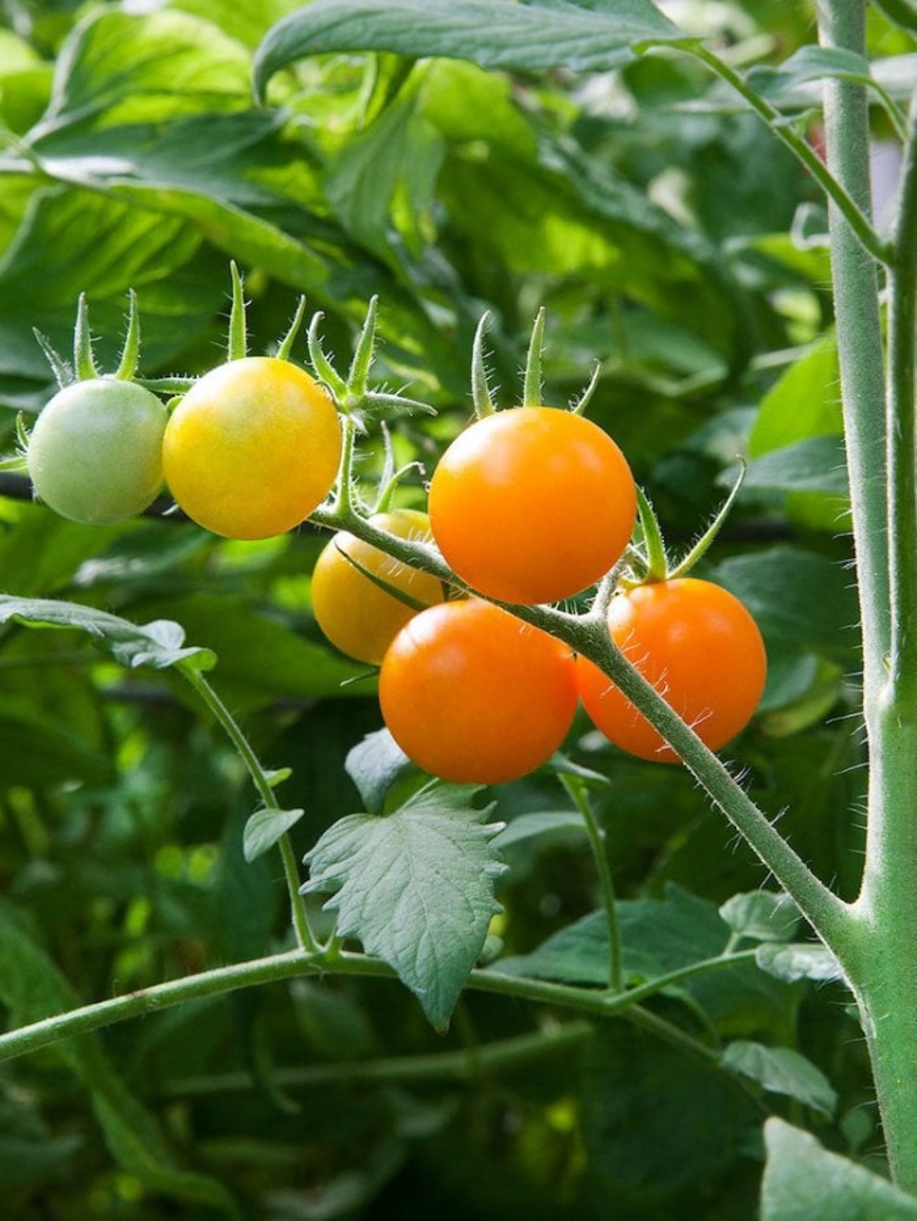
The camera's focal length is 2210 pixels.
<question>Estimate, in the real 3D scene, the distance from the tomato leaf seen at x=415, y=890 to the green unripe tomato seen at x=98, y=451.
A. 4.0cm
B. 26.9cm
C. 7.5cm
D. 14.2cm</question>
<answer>C.</answer>
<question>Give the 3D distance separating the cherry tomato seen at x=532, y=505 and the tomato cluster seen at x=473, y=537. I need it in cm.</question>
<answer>1.0cm.</answer>
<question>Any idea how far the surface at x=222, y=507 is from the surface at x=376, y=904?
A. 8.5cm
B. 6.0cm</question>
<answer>B.</answer>
